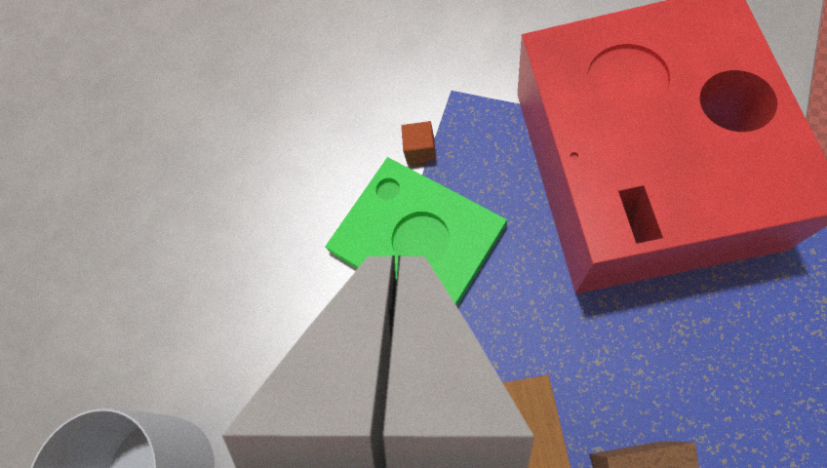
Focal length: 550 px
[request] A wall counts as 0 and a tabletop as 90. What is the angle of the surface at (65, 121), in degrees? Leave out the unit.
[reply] 90
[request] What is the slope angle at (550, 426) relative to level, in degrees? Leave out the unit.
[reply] 0
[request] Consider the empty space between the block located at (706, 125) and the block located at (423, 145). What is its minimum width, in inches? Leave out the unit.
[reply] 3.0
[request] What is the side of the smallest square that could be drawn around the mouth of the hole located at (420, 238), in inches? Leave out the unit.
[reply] 1.8
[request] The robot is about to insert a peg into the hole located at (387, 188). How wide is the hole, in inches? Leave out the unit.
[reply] 0.8
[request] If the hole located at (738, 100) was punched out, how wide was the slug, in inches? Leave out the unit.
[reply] 1.8
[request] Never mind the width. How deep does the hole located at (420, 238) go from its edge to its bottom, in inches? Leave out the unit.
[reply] 0.3
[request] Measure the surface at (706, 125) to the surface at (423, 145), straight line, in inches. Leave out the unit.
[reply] 7.8
